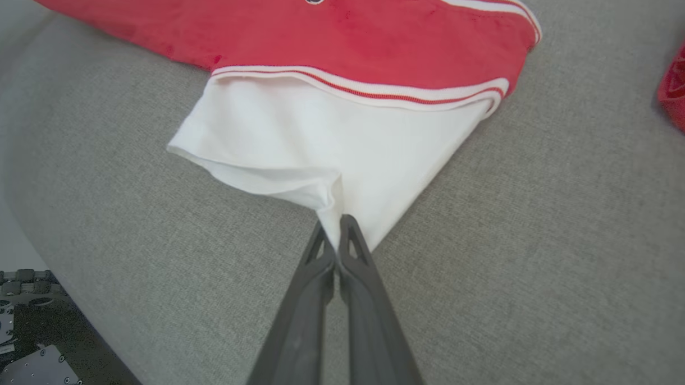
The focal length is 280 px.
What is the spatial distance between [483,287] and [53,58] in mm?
352

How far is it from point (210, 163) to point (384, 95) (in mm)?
93

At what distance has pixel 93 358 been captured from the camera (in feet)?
1.15

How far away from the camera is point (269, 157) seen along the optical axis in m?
0.13

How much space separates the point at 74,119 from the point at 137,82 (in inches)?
2.12

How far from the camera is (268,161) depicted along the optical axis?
0.13m

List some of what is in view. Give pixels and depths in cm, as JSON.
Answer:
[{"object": "white sleeve", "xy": [323, 144], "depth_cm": 13.3}]

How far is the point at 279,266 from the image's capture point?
0.409 ft

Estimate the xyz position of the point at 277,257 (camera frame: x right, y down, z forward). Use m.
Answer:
(-0.030, 0.030, 0.126)

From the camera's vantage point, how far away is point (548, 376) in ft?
0.32

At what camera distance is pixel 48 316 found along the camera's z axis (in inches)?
13.87

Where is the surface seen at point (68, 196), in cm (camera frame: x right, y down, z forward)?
(-17.7, 0.3, 17.2)

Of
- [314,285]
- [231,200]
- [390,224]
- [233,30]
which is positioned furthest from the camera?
[233,30]

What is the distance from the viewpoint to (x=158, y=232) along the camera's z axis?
14.6 centimetres

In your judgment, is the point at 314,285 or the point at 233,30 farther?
the point at 233,30

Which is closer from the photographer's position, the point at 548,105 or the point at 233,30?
the point at 548,105

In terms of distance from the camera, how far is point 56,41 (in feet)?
0.74

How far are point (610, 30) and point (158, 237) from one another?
0.984 ft
